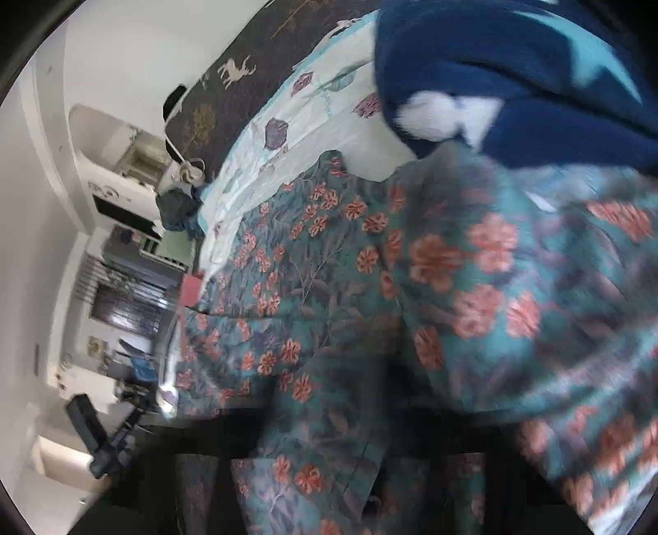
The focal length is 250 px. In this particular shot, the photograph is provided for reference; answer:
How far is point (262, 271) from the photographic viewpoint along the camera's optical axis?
0.805 ft

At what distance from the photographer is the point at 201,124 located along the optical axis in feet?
3.12

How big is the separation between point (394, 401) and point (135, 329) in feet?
16.32

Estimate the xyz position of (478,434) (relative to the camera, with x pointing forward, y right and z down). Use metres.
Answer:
(0.066, 0.051, 0.050)

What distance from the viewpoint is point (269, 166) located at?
16.20 inches

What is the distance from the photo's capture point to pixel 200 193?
109.0 centimetres

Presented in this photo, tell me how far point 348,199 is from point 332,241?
0.04 metres

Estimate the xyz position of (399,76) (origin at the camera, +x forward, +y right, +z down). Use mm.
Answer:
(81, 31, -95)

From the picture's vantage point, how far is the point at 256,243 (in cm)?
28.5

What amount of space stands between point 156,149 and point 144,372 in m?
3.39

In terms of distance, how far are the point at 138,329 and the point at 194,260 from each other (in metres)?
3.75

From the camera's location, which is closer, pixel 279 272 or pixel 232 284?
pixel 279 272

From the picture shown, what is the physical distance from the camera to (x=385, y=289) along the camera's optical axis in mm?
130

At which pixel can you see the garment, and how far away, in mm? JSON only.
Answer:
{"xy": [370, 288], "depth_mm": 137}

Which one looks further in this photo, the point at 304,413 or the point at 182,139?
the point at 182,139

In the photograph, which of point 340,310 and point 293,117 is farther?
point 293,117

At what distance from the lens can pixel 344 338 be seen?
0.14 meters

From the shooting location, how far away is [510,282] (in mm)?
66
